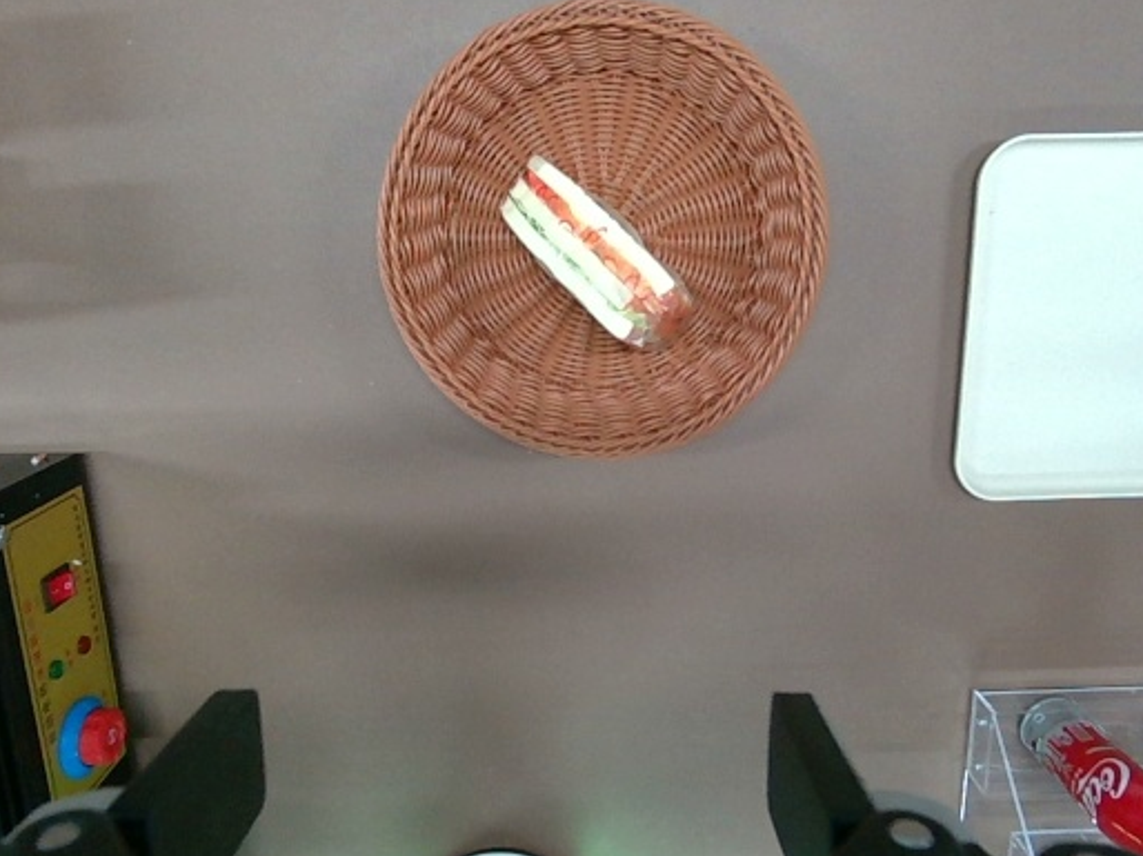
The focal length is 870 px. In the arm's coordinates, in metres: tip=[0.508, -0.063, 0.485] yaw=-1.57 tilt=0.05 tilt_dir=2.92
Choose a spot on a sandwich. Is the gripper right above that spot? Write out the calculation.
Sandwich: pixel (594, 252)
Spot straight below the gripper: (572, 363)
Offset right in the image ~ 0.017 m
Offset up in the image ~ 0.080 m
Image right, in the arm's axes = (cos(yaw), sin(yaw)) = (cos(-1.57), sin(-1.57)) = (0.001, -1.000)
Image up, in the arm's axes = (-sin(yaw), cos(yaw)) = (1.000, 0.001)
Move = offset right * image right + offset up * image up = 0.017 * (0.001, -1.000) + 0.080 * (1.000, 0.001) = (0.080, -0.017) m
Target = tip + move = (0.508, -0.063) + (0.080, -0.017) = (0.588, -0.080) m
Distance to move = sqrt(0.080**2 + (-0.017)**2) = 0.082 m
Lined up (within 0.02 m)? 0.082 >= 0.02, so no
